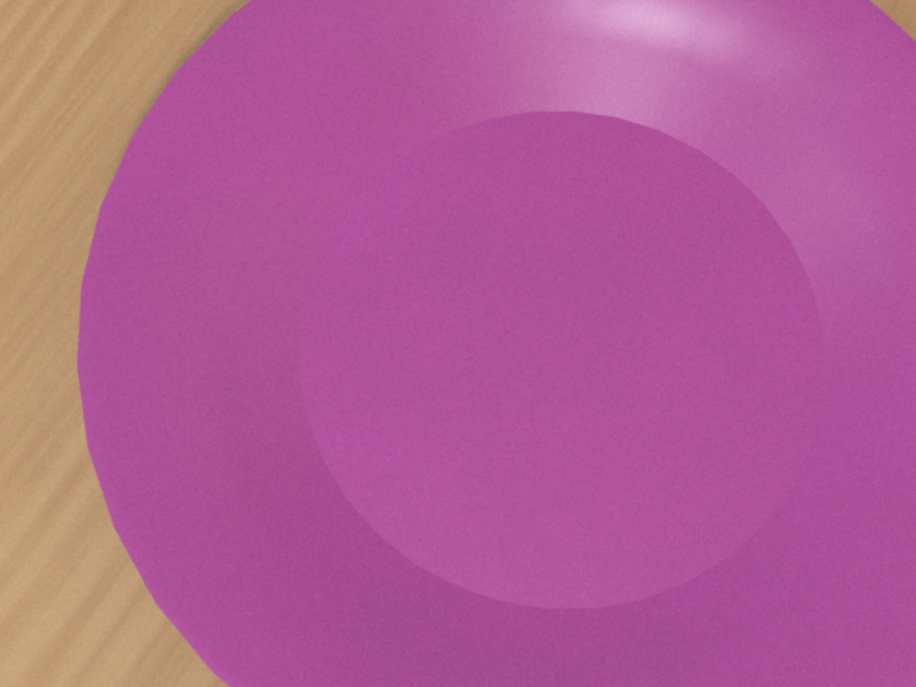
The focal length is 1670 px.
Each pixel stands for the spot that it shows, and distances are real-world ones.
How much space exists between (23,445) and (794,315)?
15.1 cm

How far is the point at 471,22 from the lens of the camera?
1.107 feet

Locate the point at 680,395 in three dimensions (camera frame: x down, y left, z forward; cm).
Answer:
(1.0, -4.3, 32.0)

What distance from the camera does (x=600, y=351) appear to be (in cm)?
32.3

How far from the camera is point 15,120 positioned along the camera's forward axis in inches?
13.51

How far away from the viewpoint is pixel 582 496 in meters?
0.314

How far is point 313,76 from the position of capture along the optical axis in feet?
1.086

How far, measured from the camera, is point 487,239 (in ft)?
1.085

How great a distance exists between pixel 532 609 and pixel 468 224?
0.255 ft

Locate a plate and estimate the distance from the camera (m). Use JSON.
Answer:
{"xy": [520, 344], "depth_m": 0.324}

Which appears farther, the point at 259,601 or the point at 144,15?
the point at 144,15

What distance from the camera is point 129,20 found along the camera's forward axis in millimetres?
351

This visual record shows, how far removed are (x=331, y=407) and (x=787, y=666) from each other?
0.318 feet

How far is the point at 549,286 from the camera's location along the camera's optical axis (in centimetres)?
32.8

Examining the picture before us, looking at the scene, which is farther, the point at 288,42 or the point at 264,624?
the point at 288,42

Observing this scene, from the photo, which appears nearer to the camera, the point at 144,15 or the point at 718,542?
the point at 718,542

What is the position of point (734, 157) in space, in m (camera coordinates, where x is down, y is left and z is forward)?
(-0.037, -0.056, 0.336)

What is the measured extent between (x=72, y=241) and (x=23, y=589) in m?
0.070
